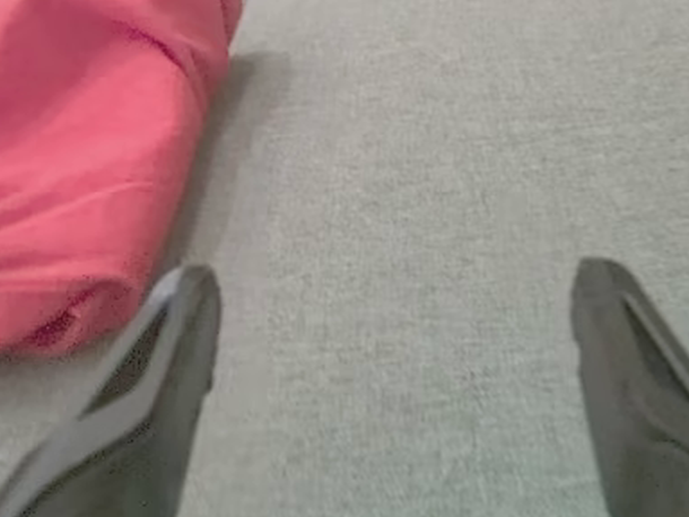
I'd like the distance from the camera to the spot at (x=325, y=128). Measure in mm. ~275mm
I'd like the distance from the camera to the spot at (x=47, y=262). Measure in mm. ~213mm
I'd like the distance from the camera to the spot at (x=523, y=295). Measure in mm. ~204mm
